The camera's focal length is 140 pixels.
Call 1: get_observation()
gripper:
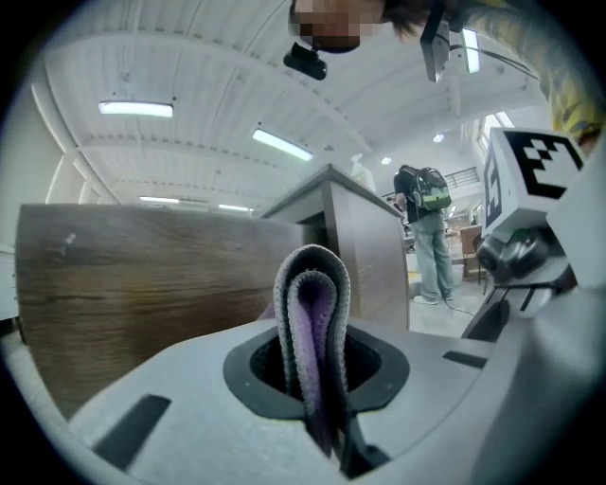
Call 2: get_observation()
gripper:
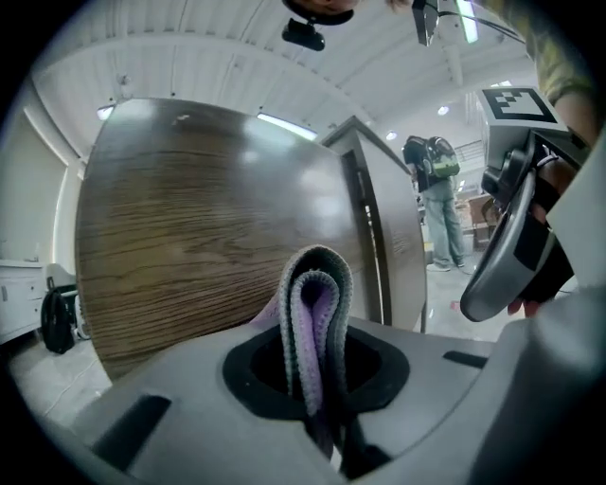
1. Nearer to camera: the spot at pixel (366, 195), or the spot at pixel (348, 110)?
spot at pixel (366, 195)
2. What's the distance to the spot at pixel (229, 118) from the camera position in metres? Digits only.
0.11
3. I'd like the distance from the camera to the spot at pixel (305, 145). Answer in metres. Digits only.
0.17
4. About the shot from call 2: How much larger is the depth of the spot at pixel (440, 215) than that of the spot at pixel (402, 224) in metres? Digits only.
0.82
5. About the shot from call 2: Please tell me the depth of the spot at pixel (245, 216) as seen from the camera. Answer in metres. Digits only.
0.11
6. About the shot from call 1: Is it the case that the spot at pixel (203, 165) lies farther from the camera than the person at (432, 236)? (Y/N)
Y
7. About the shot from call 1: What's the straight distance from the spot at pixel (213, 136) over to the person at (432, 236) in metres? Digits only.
3.59
